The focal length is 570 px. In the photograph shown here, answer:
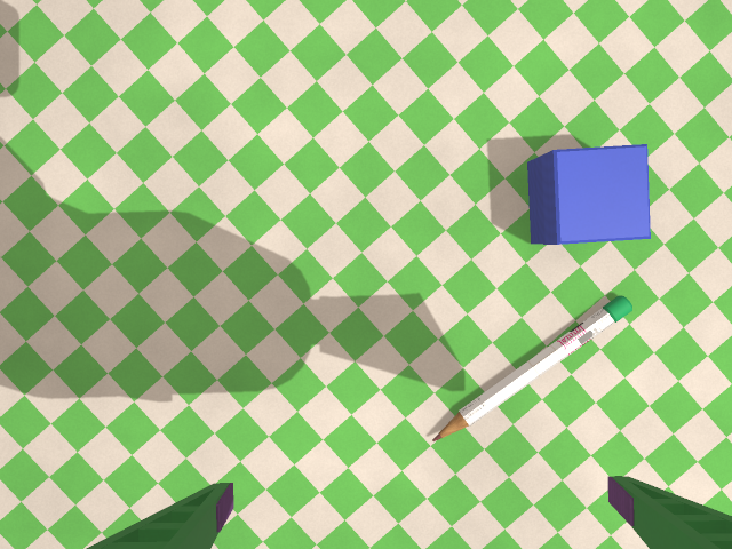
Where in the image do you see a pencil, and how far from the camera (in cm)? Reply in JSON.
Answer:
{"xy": [538, 365], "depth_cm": 22.2}

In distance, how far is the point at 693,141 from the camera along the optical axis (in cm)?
22.5

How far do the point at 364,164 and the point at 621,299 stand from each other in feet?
0.369

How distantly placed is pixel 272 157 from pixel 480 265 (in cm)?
9.2

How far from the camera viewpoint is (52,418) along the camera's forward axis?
22.8cm

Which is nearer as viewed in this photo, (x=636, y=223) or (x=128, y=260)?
(x=636, y=223)

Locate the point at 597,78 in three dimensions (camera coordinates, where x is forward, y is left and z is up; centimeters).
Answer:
(22.3, -9.0, 7.6)

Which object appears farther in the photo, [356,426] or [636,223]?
[356,426]

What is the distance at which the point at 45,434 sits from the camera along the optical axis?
0.229 metres

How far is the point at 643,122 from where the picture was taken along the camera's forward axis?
224 mm

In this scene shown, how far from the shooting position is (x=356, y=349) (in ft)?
0.748

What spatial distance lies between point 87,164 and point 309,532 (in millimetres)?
170

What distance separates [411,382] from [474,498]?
5.4cm

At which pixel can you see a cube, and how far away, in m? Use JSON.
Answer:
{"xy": [589, 195], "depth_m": 0.194}

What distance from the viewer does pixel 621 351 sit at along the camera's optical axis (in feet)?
0.752

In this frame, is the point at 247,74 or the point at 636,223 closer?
the point at 636,223

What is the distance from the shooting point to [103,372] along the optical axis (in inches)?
8.95

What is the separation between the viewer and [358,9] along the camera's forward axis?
22.1cm

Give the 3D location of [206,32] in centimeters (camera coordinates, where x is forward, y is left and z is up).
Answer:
(22.1, 6.1, 9.3)
